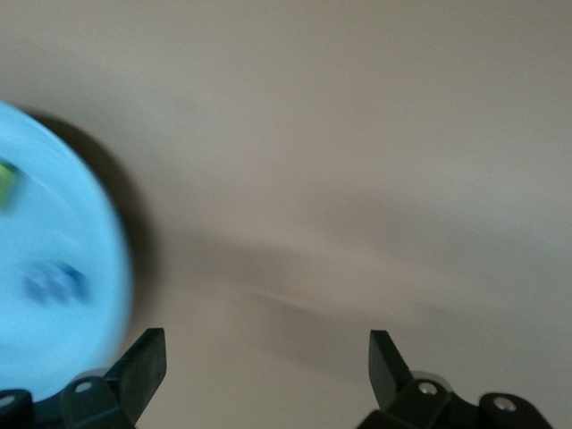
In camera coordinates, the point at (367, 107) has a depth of 7.9 in.
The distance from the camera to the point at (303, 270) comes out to 8.5 in.
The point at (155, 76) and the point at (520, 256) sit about 9.6 in from each other.
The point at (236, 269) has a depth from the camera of 8.7 in.
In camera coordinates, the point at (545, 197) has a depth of 7.9 in.
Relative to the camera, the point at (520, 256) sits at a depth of 8.1 in.
